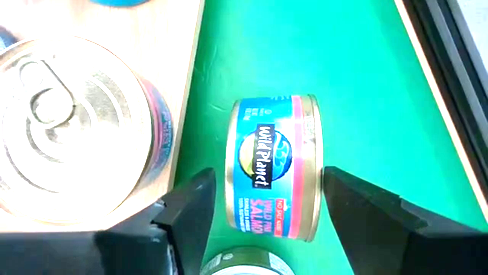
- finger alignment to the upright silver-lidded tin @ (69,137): left by 0.087 m, up by 0.018 m
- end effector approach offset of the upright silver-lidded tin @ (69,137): 0.006 m
